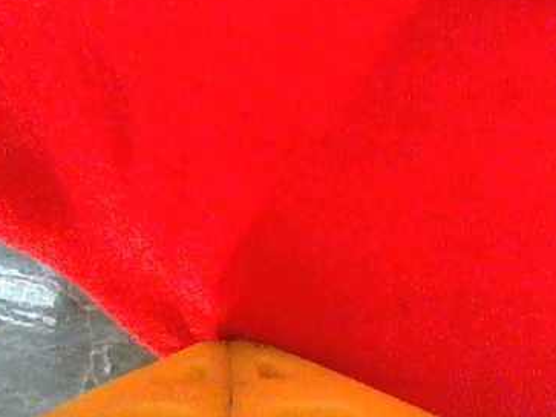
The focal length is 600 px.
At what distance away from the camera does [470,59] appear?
0.087 meters

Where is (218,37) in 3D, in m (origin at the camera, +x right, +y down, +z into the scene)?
(-0.008, -0.024, 0.083)

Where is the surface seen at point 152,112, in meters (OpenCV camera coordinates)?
(-0.018, -0.014, 0.084)

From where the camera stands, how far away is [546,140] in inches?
3.62

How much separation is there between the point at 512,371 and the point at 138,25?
0.079 m

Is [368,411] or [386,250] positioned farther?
[386,250]

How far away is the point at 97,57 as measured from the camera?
8.2 cm

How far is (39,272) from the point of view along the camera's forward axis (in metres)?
0.093

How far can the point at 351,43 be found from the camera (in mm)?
85

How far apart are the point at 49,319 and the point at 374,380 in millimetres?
53

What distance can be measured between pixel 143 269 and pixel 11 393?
33 millimetres

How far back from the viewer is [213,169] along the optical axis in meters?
0.088

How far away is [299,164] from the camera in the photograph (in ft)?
0.293

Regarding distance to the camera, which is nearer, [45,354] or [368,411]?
[368,411]

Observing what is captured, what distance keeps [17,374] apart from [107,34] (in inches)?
2.27

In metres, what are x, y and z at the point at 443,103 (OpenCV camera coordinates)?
(0.024, -0.015, 0.088)

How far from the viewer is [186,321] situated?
9.3 cm

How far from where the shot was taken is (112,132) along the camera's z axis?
0.277 ft

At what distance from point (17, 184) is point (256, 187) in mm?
35

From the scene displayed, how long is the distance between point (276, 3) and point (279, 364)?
0.050 meters
